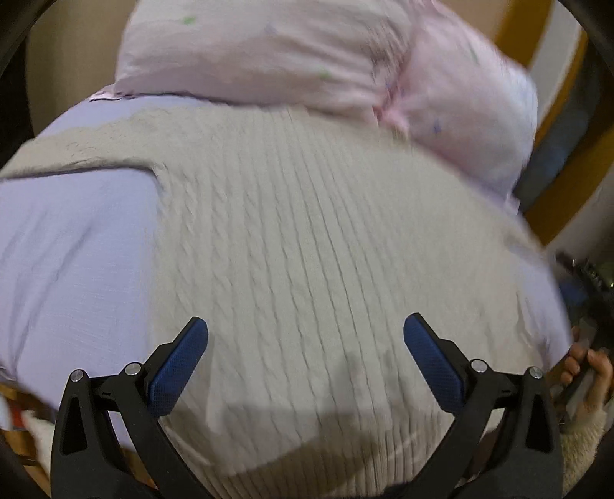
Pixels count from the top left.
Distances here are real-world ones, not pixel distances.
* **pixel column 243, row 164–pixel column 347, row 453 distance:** 10.3 in
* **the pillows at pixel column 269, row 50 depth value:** 10.5 in
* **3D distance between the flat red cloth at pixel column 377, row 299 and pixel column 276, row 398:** not in this picture
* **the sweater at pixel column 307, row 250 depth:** 7.3 in
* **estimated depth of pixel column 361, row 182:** 10.6 in
